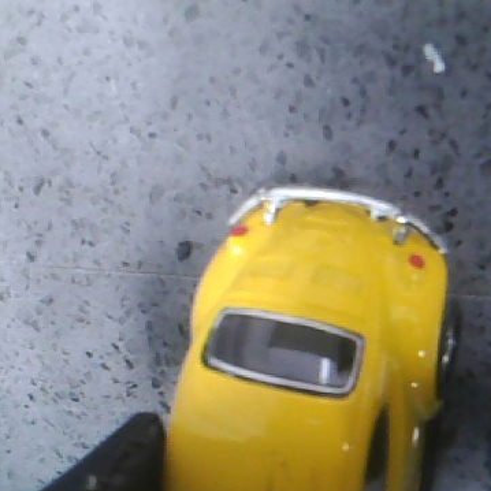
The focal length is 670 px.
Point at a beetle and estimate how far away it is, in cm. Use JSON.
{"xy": [301, 452], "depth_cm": 9.7}
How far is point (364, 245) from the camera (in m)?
0.110
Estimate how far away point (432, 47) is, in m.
0.113
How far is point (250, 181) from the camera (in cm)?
13.1
